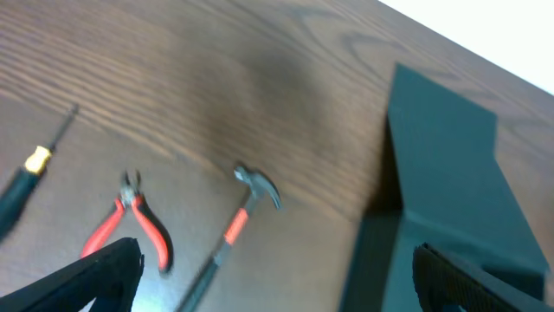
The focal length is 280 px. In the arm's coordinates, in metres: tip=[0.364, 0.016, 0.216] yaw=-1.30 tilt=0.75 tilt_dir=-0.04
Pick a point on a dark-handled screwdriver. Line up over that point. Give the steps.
Dark-handled screwdriver: at (28, 176)
Going straight down, the gripper lands at: (218, 236)
Error right in the image ≈ -0.180 m
Error up in the image ≈ 0.052 m
Image right, in the arm's axes = (cos(yaw), sin(yaw)) = (cos(-1.30), sin(-1.30)) = (0.267, -0.964)
Image up, in the arm's axes = (-sin(yaw), cos(yaw)) = (0.964, 0.267)
Move = error right * image right + error up * image up = -0.180 * (0.267, -0.964) + 0.052 * (0.964, 0.267) = (0.002, 0.187) m
Goal = tip + move = (0.364, 0.016) + (0.002, 0.187) = (0.366, 0.203) m
Length of the move = sqrt(0.002^2 + 0.187^2) = 0.187 m
Lined up before the move (within 0.02 m)? 0.187 >= 0.02, so no
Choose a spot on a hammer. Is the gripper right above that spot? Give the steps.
Hammer: at (260, 185)
Going straight down, the gripper lands at: (218, 236)
Error right in the image ≈ 0.043 m
Error up in the image ≈ 0.055 m
Image right, in the arm's axes = (cos(yaw), sin(yaw)) = (cos(-1.30), sin(-1.30)) = (0.267, -0.964)
Image up, in the arm's axes = (-sin(yaw), cos(yaw)) = (0.964, 0.267)
Move = error right * image right + error up * image up = 0.043 * (0.267, -0.964) + 0.055 * (0.964, 0.267) = (0.065, -0.027) m
Goal = tip + move = (0.364, 0.016) + (0.065, -0.027) = (0.429, -0.011) m
Length of the move = sqrt(0.065^2 + (-0.027)^2) = 0.070 m
Lined up (within 0.02 m)? 0.070 >= 0.02, so no
